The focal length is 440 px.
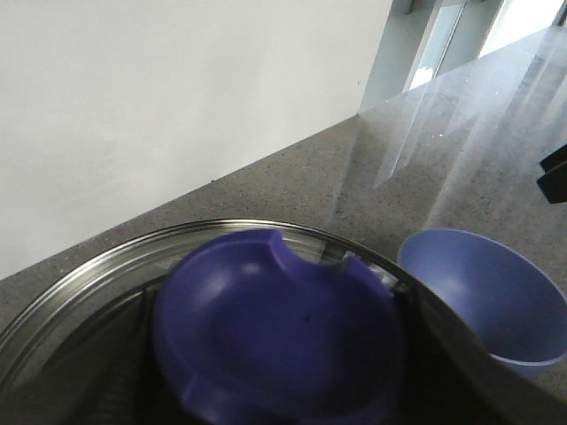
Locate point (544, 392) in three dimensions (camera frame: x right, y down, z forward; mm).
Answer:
(40, 31, 68)

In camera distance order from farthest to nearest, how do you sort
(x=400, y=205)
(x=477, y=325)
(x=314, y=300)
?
(x=400, y=205) > (x=477, y=325) > (x=314, y=300)

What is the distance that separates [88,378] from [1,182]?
0.30 m

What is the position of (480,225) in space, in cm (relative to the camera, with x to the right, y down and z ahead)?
(25.2, 3.9, 56.4)

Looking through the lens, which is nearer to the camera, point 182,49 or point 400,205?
point 182,49

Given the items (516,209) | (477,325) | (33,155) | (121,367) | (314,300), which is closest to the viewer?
(121,367)

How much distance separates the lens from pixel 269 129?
1.869 ft

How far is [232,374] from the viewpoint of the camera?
3.62 inches

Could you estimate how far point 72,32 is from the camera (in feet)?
0.99

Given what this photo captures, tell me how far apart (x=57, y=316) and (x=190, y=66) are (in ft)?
0.96

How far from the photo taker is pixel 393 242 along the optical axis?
0.50 m

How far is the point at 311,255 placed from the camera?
0.20 m

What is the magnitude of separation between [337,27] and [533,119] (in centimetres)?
55.7

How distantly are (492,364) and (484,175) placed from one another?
0.66 metres

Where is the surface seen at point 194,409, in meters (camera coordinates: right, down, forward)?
(-0.016, 0.040, 0.081)

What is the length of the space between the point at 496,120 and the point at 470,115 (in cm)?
5.2

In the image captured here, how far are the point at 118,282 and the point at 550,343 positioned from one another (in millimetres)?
335

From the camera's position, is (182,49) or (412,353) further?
(182,49)

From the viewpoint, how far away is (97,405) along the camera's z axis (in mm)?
70

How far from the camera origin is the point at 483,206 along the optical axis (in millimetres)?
603

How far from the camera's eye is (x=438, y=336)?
0.279 ft

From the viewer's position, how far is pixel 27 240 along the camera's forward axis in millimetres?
361

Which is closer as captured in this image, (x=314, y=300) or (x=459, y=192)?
(x=314, y=300)
